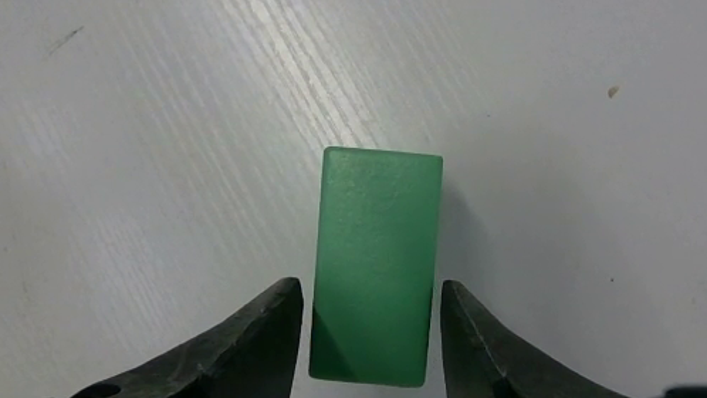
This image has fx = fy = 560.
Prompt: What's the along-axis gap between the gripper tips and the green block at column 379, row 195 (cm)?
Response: 1.4 cm

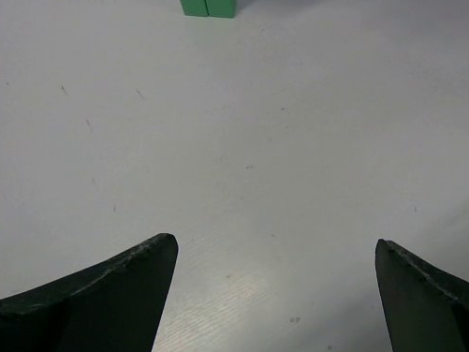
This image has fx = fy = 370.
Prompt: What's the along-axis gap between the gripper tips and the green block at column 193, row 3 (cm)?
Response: 36.5 cm

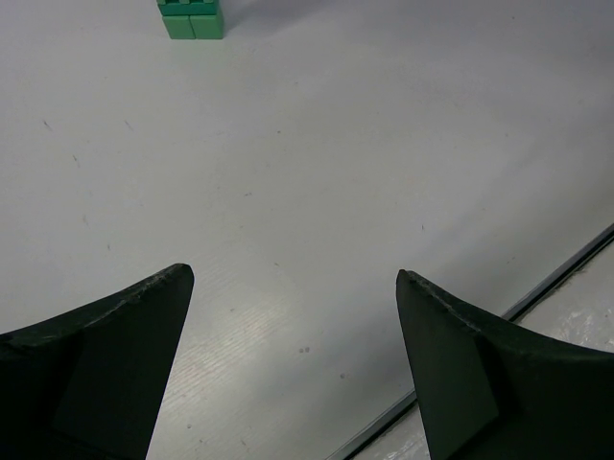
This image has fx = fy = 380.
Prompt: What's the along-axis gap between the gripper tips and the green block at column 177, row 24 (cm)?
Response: 35.5 cm

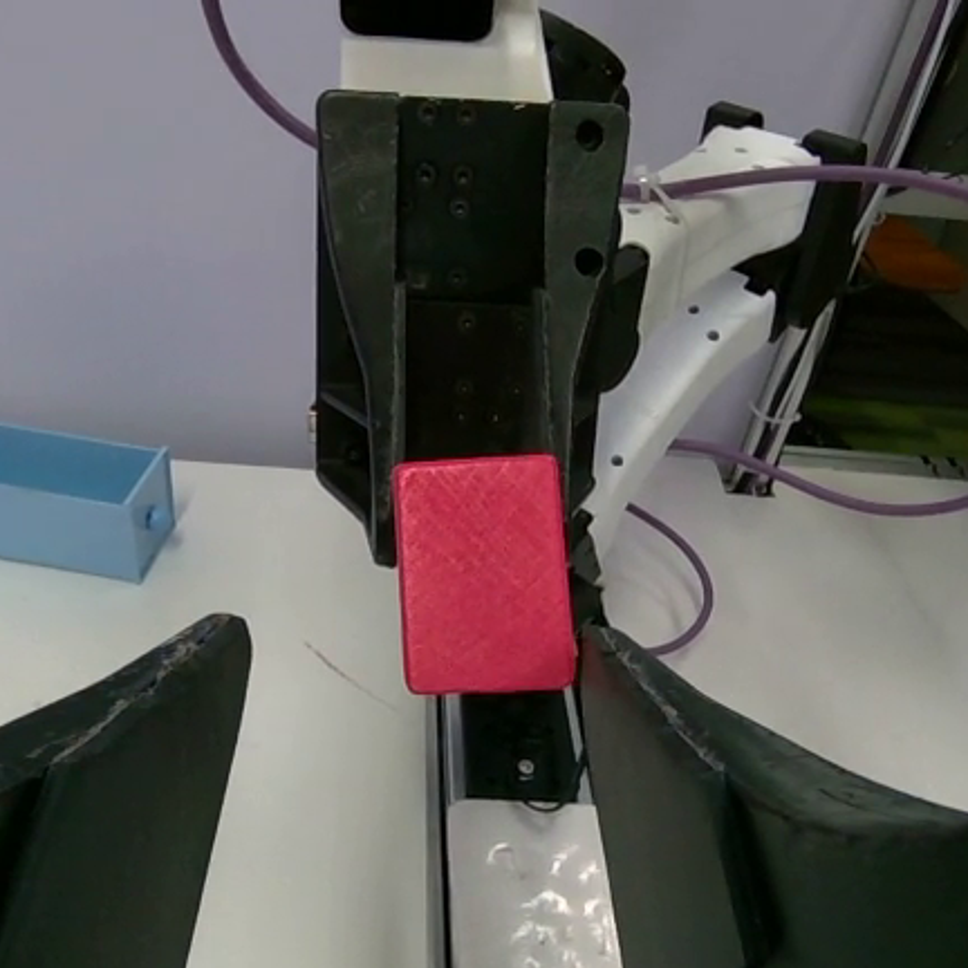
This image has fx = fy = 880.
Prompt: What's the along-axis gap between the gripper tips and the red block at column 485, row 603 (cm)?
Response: 0.8 cm

